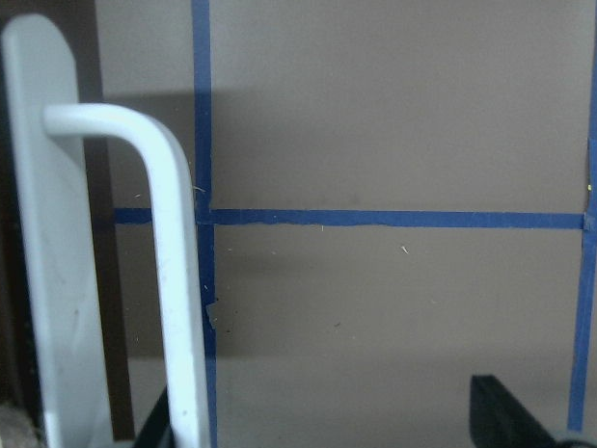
Question: Which sits closer to the camera, the spot at 33,249 or the spot at 285,369, in this frame? Use a full sentence.
Answer: Depth-wise, of the spot at 33,249 and the spot at 285,369, the nearer is the spot at 33,249.

Question: how far between the spot at 33,249 and the spot at 381,366
No need to be exact. Use a full sentence.
Answer: In the real scene, the spot at 33,249 and the spot at 381,366 are separated by 23cm, point to point.

Question: Distance of the spot at 381,366 from the lens? No need to be exact. Use a full sentence.
Answer: Looking through the camera, the spot at 381,366 is about 29cm away.

Question: Say the depth of the spot at 487,272. No need to be exact. Use a full sentence.
Answer: Relative to the camera, the spot at 487,272 sits at a depth of 28cm.

Question: I'd like the distance from the camera to the spot at 140,169. No need to be exact. Use a full sentence.
Answer: The spot at 140,169 has a depth from the camera of 27cm.

